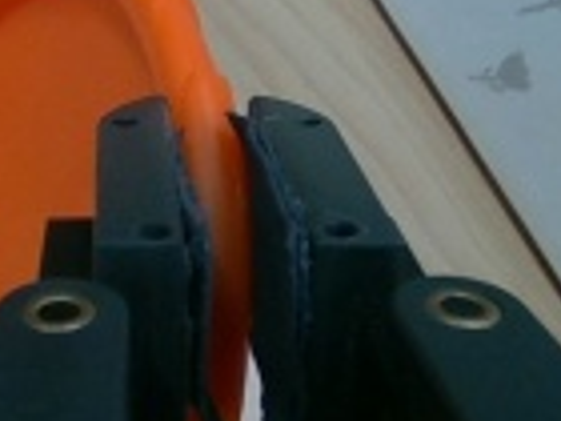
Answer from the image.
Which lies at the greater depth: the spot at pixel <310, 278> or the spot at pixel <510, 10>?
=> spot at pixel <510, 10>
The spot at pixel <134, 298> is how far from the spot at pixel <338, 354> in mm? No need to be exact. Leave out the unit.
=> 19
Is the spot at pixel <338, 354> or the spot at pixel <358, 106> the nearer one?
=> spot at pixel <338, 354>
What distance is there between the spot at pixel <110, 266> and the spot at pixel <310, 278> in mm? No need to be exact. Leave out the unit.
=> 18
